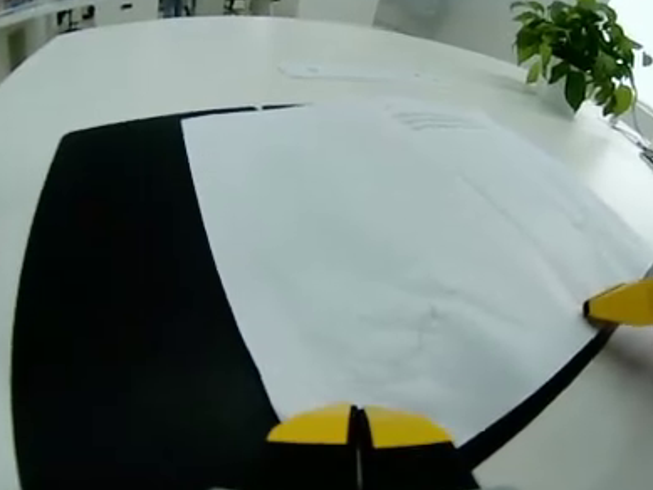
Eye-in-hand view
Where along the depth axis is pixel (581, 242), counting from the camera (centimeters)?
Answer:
It's about 22.3cm away.
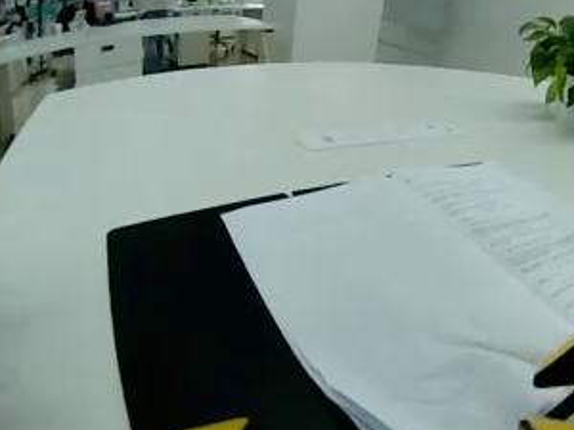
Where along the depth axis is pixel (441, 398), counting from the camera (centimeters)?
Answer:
It's about 20.1cm away.
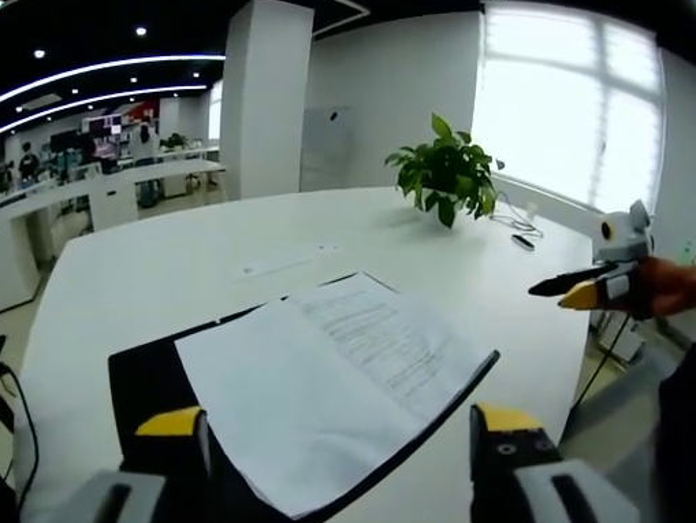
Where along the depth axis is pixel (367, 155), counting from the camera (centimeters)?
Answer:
It's about 309.4cm away.
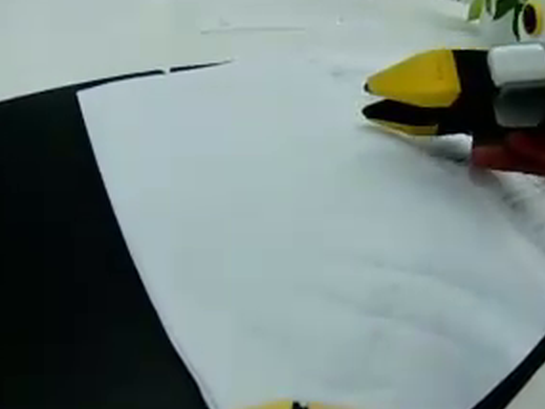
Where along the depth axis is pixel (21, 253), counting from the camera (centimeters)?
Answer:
It's about 15.2cm away.
